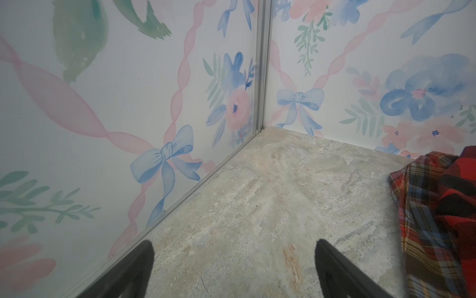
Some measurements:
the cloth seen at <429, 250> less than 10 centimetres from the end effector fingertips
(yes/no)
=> No.
